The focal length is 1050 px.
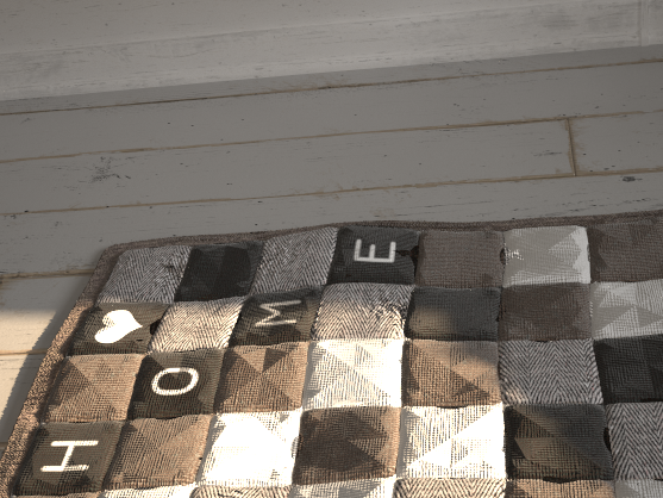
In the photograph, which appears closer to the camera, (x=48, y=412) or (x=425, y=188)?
(x=48, y=412)

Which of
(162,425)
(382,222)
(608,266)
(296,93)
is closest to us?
(162,425)

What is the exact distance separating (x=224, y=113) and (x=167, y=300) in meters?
0.51

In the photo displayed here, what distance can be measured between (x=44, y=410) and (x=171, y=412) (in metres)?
0.15

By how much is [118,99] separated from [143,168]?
0.26 meters

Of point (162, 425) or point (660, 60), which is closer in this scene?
point (162, 425)

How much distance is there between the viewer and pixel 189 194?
159 cm

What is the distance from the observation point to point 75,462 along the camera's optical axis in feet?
3.76

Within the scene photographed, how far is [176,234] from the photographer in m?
1.50

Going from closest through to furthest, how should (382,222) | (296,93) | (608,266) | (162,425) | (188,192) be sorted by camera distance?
(162,425), (608,266), (382,222), (188,192), (296,93)

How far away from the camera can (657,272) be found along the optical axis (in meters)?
1.25

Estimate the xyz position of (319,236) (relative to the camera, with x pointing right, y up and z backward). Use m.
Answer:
(-0.02, 0.02, -1.40)

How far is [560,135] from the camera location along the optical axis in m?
1.55

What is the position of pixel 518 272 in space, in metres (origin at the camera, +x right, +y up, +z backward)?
(0.23, -0.03, -1.29)

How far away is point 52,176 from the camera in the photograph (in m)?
1.69

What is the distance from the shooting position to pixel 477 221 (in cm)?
141

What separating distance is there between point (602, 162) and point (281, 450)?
25.9 inches

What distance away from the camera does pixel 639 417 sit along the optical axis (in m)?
1.07

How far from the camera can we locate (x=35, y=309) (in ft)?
4.64

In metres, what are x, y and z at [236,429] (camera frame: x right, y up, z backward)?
(-0.10, -0.20, -1.15)

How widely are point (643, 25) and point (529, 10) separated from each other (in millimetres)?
191

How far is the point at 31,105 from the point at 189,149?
1.28 feet

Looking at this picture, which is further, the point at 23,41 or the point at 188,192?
the point at 23,41
